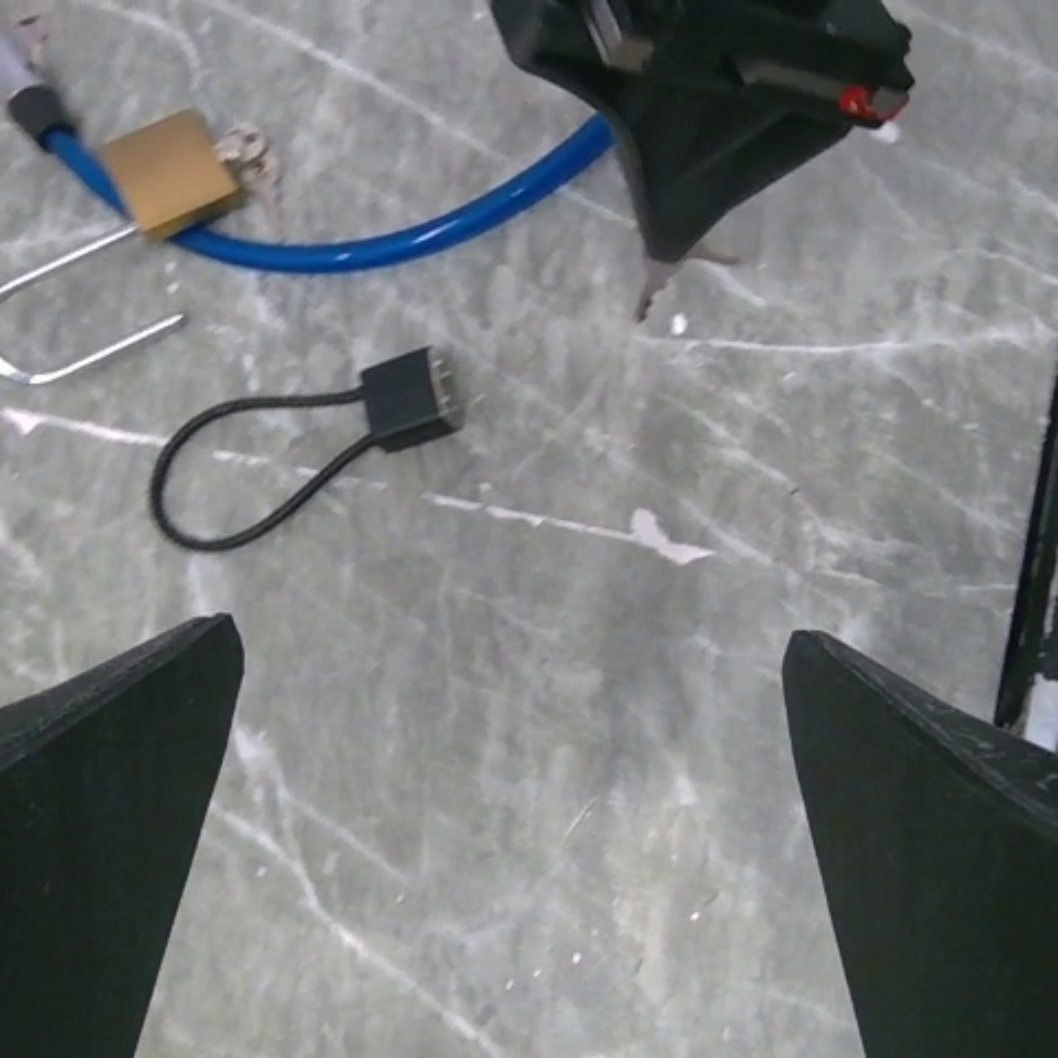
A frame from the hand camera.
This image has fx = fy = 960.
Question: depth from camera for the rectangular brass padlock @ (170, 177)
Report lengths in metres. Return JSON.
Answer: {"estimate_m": 0.410}

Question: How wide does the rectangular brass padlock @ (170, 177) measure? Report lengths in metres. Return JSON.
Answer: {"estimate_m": 0.045}

